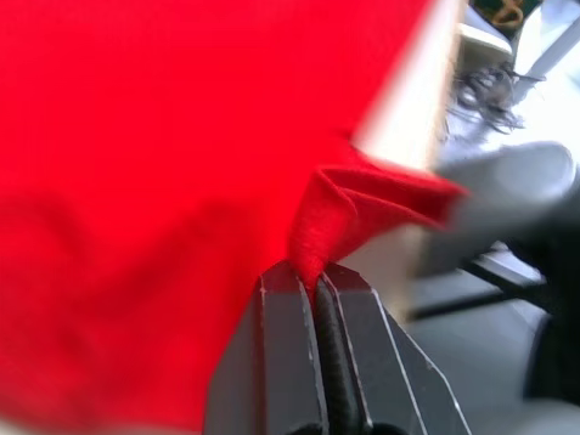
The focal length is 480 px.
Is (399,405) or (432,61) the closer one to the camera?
(399,405)

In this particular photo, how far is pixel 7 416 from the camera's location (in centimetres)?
9.6

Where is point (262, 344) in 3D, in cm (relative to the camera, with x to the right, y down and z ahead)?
(-0.4, 1.8, 6.6)

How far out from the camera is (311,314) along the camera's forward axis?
72 mm

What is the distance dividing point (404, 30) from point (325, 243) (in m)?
0.164

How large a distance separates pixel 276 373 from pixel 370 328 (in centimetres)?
1.5

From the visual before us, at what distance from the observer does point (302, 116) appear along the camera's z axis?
174 millimetres

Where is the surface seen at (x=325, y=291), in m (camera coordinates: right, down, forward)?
(0.005, 0.012, 0.077)

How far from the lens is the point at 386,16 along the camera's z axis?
8.62 inches

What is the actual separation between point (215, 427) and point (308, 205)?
4.3 centimetres

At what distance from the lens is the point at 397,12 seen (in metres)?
0.222

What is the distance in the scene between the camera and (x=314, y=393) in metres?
0.060

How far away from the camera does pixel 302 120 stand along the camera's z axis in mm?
172

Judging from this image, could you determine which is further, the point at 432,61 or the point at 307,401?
the point at 432,61

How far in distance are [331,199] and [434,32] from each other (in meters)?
0.170

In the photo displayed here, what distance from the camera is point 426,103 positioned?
0.202 m

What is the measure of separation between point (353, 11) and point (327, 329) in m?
0.179

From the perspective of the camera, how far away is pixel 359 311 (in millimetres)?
71

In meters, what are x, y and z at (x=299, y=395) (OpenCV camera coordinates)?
(0.001, 0.022, 0.060)

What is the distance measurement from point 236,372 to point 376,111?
143mm
